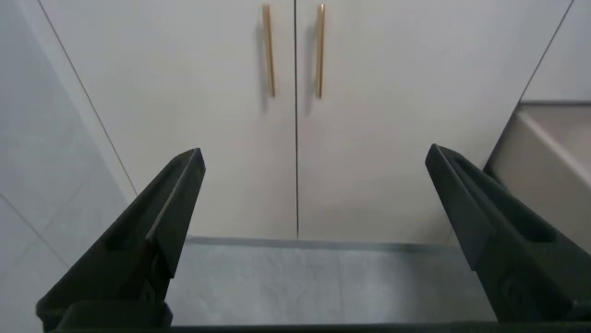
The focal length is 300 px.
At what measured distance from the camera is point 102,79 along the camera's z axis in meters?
0.52

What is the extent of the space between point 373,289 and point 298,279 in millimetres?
212

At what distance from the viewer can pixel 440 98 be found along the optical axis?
1.730ft

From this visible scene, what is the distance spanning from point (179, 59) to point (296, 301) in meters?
0.66

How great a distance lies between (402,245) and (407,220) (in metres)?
0.20

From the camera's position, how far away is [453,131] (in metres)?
0.57

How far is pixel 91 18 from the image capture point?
45.4 cm

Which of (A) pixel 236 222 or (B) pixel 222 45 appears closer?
(B) pixel 222 45

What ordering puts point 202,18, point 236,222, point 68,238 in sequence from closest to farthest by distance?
point 202,18
point 68,238
point 236,222

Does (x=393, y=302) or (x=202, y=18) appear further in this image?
(x=393, y=302)

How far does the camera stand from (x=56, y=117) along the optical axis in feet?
1.72

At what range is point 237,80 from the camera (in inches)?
20.34

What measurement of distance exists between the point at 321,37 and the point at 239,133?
24.4cm

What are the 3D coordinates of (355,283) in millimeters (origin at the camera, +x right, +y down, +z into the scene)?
(181, 321, 853)

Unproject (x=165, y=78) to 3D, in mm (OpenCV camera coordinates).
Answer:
(-219, -160, 516)

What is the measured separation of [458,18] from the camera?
43.6 centimetres

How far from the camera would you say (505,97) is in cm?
52.1

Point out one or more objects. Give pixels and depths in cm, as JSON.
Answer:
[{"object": "cabinet doors", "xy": [388, 120], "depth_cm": 56.2}]
